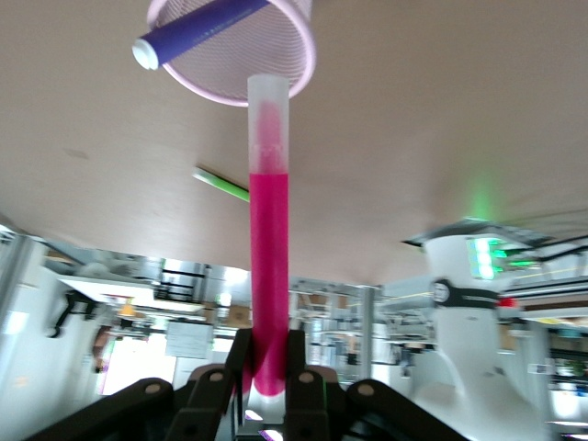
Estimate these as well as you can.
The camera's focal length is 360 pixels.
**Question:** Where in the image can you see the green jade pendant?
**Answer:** I don't see any green jade pendant in this image.

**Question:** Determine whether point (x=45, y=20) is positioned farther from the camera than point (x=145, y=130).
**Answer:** Nope

